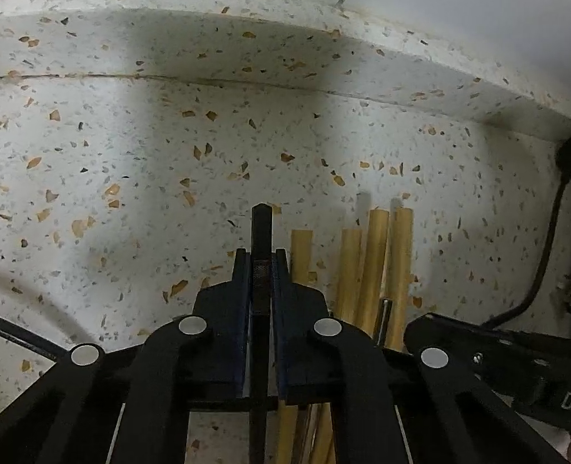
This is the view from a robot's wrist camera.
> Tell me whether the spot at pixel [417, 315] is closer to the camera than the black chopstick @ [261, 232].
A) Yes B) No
B)
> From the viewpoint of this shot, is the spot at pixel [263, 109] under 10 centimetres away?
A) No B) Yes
A)
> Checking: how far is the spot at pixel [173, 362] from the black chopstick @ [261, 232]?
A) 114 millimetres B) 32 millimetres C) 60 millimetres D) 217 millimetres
C)
